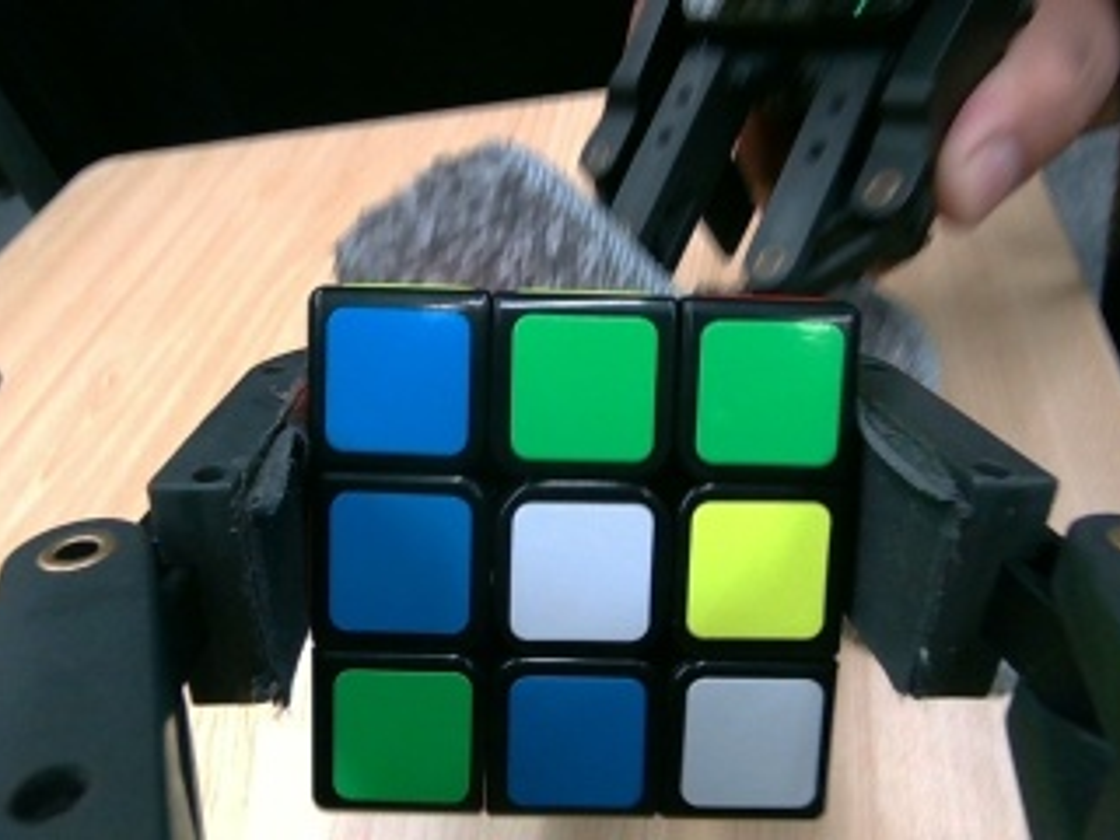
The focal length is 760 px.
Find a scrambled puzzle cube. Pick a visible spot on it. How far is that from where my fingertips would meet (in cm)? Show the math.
Where the fingertips would meet: pixel (582, 434), depth ≈ 11.2 cm
Scrambled puzzle cube: pixel (582, 446), depth ≈ 8.3 cm
Forward = object depth − fingertip depth = 8.3 − 11.2 = -2.9 cm
Right of the fingertips ≈ -0.2 cm
Down from the fingertips ≈ 0.1 cm
Total distance = √(forward² + right² + down²) = √((-2.9)² + (-0.2)² + 0.1²) = 2.9 cm
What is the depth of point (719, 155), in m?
0.18
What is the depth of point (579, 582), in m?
0.08
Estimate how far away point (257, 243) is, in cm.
43.3
